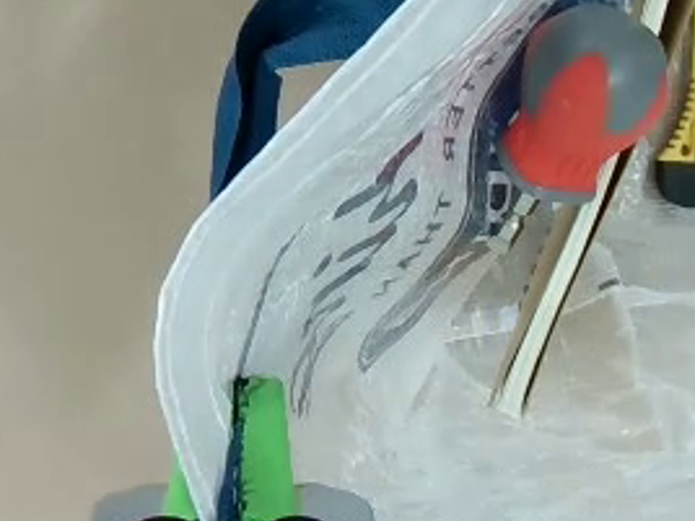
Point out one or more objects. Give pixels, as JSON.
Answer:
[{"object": "red-and-grey knob", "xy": [589, 97]}]

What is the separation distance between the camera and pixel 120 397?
0.381 m

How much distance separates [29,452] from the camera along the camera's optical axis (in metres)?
0.380

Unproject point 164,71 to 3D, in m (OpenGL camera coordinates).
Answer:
(-0.069, 0.072, -0.347)

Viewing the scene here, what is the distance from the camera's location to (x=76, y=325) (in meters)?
0.369

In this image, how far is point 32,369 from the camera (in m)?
0.370

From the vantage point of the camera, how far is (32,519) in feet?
1.279

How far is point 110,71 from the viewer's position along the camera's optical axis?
343 millimetres

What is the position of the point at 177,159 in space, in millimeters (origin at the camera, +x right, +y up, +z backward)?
(-65, 39, -358)

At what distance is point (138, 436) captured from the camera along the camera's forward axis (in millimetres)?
388

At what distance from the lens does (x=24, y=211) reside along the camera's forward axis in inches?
13.84
